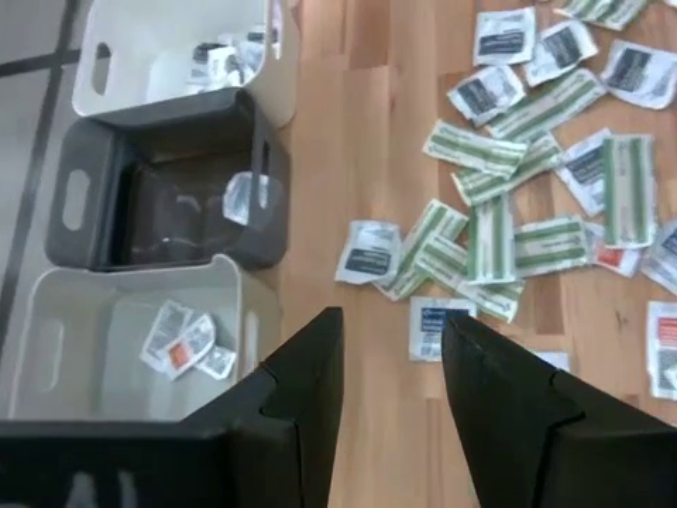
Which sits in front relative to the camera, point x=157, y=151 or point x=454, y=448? Point x=454, y=448.
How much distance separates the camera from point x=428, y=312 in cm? Approx. 35.0 cm.
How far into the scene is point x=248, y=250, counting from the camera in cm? Approx. 35.2 cm.
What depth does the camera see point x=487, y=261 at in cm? Approx. 33.8 cm.
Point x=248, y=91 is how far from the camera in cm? Approx. 36.8 cm.
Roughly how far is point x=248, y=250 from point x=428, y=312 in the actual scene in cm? Approx. 14.5 cm.
